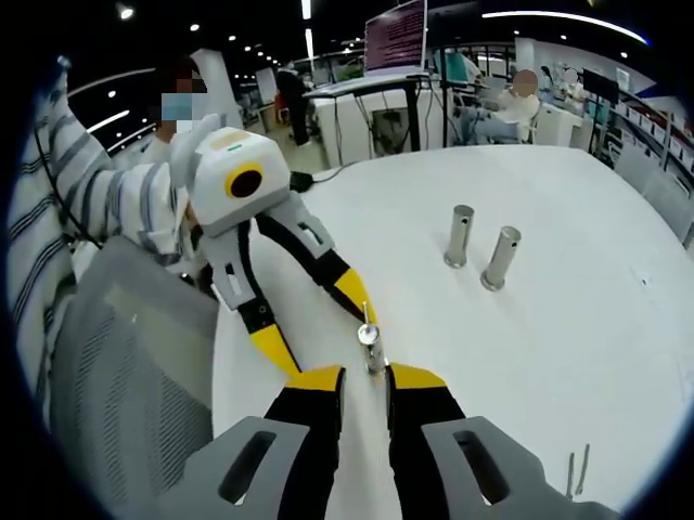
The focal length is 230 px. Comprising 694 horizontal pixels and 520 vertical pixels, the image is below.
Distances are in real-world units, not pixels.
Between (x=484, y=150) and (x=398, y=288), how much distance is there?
45.9 centimetres

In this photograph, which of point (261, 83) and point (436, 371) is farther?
point (261, 83)

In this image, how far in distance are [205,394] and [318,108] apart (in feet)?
6.657

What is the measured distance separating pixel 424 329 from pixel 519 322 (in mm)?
94

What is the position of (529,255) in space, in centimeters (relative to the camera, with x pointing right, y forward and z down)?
(20.4, 21.9, -1.2)

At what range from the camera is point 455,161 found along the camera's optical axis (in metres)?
0.402

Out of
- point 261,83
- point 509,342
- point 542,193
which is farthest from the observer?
point 261,83

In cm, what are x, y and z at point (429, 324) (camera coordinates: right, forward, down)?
(6.2, 18.9, 5.2)

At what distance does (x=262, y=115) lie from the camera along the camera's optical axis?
3.836m

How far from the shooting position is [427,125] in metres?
1.604

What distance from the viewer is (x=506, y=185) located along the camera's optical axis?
325mm

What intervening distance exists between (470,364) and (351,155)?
1.859 m

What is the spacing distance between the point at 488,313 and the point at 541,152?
1.989 ft

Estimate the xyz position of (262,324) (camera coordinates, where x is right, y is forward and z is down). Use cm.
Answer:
(-6.5, 14.3, 4.0)

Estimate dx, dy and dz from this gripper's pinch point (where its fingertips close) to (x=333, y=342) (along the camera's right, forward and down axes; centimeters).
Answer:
(-2.6, 6.6, 0.6)

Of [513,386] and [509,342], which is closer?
[513,386]

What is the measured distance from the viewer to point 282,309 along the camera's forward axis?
22.5 centimetres

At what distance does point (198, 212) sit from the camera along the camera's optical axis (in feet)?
0.409

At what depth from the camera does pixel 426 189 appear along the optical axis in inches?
13.40

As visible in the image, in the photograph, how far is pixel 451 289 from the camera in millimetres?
210

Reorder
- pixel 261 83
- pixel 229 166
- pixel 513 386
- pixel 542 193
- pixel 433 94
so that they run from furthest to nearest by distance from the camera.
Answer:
1. pixel 261 83
2. pixel 433 94
3. pixel 542 193
4. pixel 513 386
5. pixel 229 166

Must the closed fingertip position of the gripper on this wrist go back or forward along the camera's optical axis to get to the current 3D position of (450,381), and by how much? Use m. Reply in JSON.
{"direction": "forward", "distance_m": 0.026}

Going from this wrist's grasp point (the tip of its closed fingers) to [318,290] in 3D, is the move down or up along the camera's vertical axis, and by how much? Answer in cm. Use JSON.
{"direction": "up", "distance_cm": 3.5}

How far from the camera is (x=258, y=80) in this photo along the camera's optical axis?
3.509m

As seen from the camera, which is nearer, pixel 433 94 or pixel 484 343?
pixel 484 343

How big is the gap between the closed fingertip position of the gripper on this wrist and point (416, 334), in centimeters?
7.5

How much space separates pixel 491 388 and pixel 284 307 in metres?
0.207
